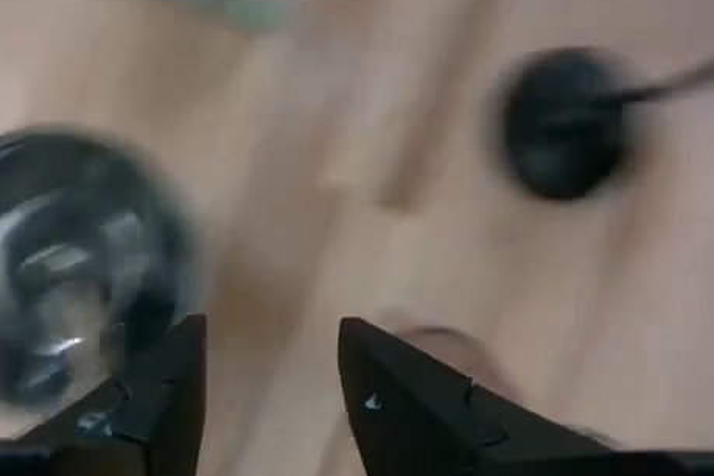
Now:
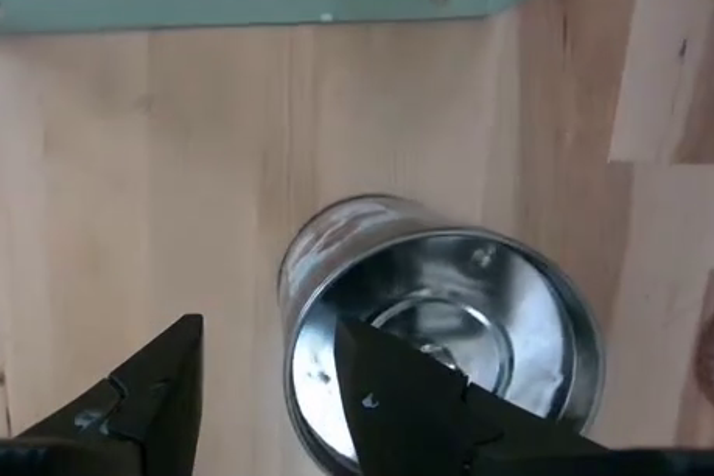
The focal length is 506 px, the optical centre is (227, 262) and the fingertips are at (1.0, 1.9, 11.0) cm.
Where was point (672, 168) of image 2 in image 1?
[376, 210]
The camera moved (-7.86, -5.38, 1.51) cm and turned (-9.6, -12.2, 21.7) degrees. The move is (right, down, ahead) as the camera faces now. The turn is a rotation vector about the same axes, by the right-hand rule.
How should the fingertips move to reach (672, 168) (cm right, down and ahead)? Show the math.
In image 1: (376, 210)
Lens distortion: small
With the camera's turn undone = (376, 210) rotated by (9.6, 12.2, -21.7) degrees = (458, 34)
Disparity in x = 458 - 672 = -214 px
Pixels from centre = 458 - 227 = 231 px
Depth = (focal length × move right - pixels from centre × move ahead) / disparity = (506 × (-7.86) - 231 × 1.51) / (-214) = (-3977.16 - 348.81) / (-214) = -4325.97 / (-214) = 20.2 cm
Right of the camera ≈ 18.1 cm
Down from the camera ≈ -3.8 cm
From the fingertips = (right, down, depth) - fingertips = (18.1, -3.8, 20.2) - (1.0, 1.9, 11.0) = (17.1, -5.7, 9.2) cm
Between the fingers? no
